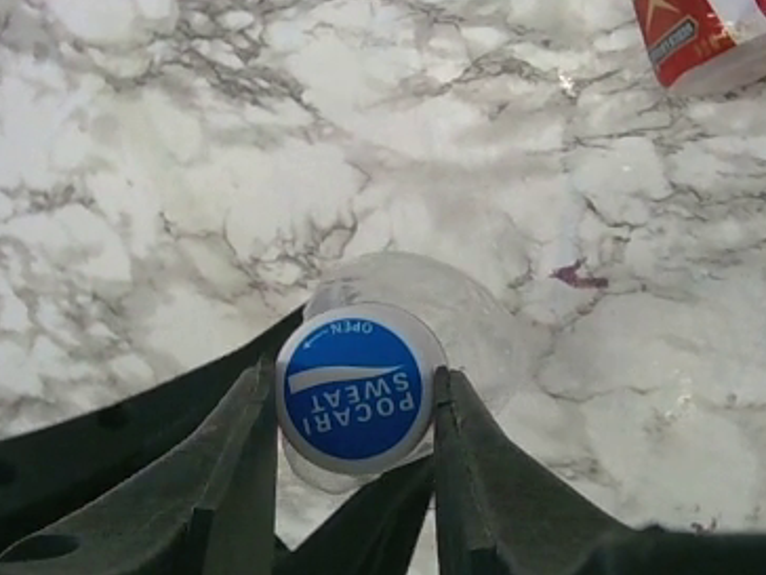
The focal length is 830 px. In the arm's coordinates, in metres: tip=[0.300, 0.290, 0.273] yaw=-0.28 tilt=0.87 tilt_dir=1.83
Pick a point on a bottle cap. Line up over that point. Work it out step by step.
Bottle cap: at (356, 369)
Going straight down, the gripper lands at: (365, 394)
Gap right in the image: about 0.002 m
Gap up in the image: about 0.006 m
Image right, in the arm's axes = (cos(yaw), sin(yaw)) = (cos(-0.28), sin(-0.28)) = (0.961, -0.276)
Image up, in the arm's axes = (-sin(yaw), cos(yaw)) = (0.276, 0.961)
Move = gap right * image right + gap up * image up = 0.002 * (0.961, -0.276) + 0.006 * (0.276, 0.961) = (0.004, 0.005) m
Target = tip + move = (0.300, 0.290) + (0.004, 0.005) = (0.304, 0.295) m
Distance to move = sqrt(0.004^2 + 0.005^2) = 0.006 m
Lined up to begin with (within 0.02 m)? 0.006 < 0.02, so yes
